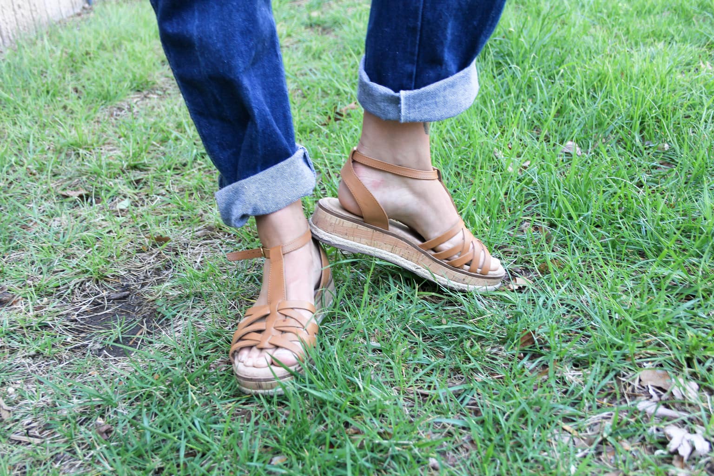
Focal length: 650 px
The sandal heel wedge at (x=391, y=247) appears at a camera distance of 79.8 cm.
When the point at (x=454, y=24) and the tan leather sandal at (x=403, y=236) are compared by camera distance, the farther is the tan leather sandal at (x=403, y=236).
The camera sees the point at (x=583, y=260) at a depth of 84.9 cm.
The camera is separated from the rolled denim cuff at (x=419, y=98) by 69.7 cm.
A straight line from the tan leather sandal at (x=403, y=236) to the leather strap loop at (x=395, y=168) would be 8.9 cm long.
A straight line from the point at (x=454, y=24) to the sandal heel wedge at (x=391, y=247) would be 27.0 cm long.
